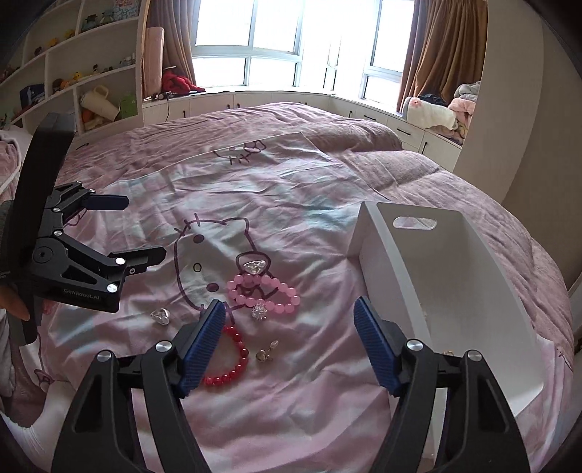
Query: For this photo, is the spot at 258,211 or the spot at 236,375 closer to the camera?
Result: the spot at 236,375
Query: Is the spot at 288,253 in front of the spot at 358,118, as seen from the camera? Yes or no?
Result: yes
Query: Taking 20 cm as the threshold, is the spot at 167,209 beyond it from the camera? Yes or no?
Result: yes
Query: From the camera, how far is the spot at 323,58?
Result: 218.2 cm
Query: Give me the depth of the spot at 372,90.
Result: 208.4 cm
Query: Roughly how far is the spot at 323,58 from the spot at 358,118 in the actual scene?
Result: 132.8 cm
